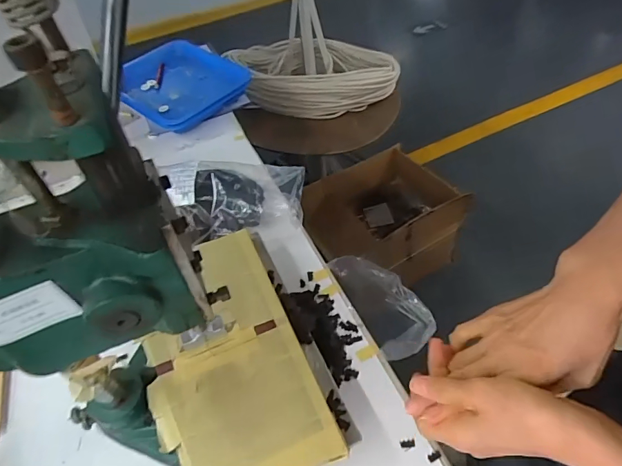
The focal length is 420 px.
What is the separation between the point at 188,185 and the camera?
0.64 meters

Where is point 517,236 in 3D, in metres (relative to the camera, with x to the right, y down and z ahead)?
(1.033, 0.015, 2.124)

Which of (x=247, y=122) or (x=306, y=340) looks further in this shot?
(x=247, y=122)

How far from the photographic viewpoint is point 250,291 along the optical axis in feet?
1.70

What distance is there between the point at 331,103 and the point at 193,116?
2.254 feet

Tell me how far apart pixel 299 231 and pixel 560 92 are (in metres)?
2.10

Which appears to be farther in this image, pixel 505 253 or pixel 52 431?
pixel 505 253

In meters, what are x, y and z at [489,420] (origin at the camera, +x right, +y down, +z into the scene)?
(0.126, 0.132, 0.298)

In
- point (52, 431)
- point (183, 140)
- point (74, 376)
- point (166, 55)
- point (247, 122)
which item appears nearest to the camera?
point (74, 376)

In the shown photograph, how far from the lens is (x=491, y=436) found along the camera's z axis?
0.30 metres

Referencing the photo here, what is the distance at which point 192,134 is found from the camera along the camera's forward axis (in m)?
0.88

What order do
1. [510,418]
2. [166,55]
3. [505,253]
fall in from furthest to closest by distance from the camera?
[505,253] → [166,55] → [510,418]

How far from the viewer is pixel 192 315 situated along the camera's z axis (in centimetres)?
35.6

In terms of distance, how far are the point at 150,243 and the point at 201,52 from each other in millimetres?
887

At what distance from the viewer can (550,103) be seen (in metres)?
2.13

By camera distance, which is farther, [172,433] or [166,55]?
[166,55]

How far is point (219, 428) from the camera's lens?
42.5 cm

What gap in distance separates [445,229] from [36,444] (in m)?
1.16

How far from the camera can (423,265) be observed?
1611 millimetres

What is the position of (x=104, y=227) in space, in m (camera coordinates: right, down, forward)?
(-0.137, -0.004, 0.280)

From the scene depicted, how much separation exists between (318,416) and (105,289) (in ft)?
0.81

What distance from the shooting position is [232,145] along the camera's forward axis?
856 mm

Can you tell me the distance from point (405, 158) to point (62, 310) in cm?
135.5
